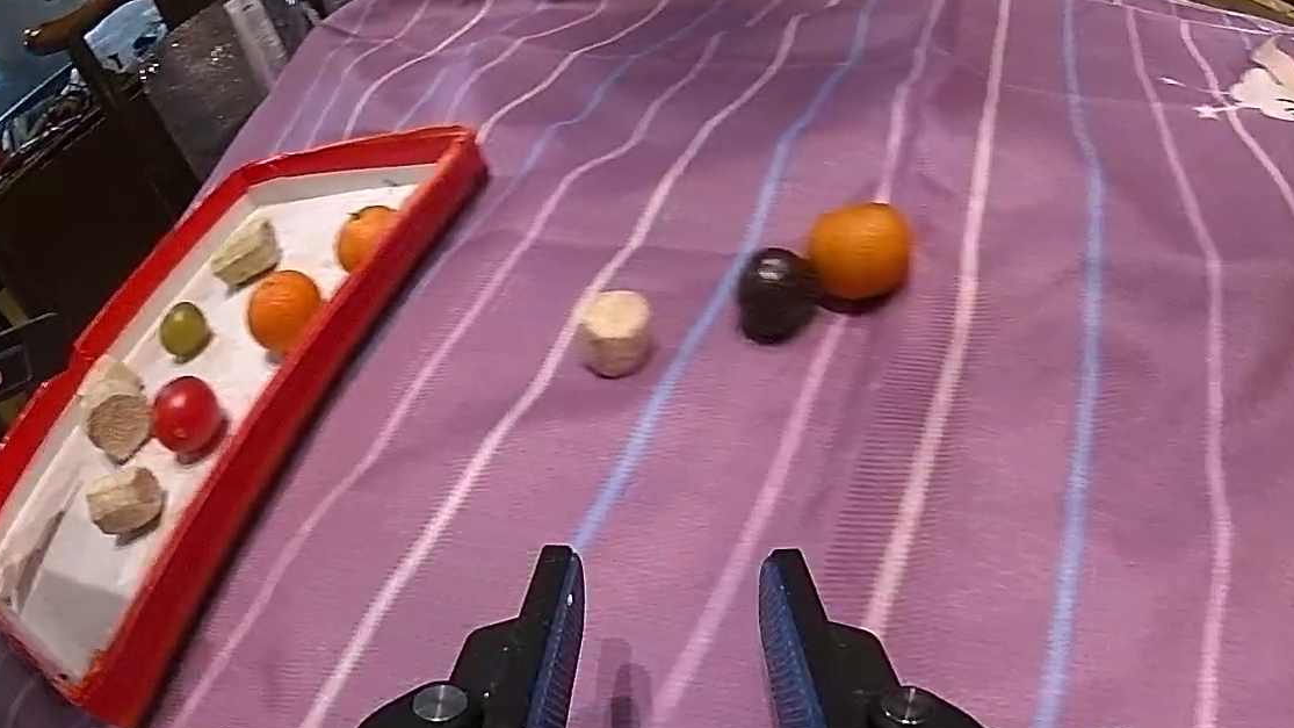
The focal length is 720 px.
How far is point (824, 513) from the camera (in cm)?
17.4
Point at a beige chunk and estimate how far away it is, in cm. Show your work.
Location: (615, 332)
Edges: (613, 289), (613, 379)
Apparent span = 379 - 289 = 90 px
True span: about 2.9 cm
Distance from the camera = focal length * true span / apparent span = 720 * 2.9 / 90 = 23.2 cm
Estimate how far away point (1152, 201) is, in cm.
21.2
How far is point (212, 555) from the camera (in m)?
0.193
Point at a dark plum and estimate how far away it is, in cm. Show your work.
Location: (775, 294)
Edges: (767, 247), (786, 341)
Apparent span = sqrt((786 - 767)^2 + (341 - 247)^2) = 96 px
True span: about 2.9 cm
Distance from the camera = focal length * true span / apparent span = 720 * 2.9 / 96 = 21.8 cm
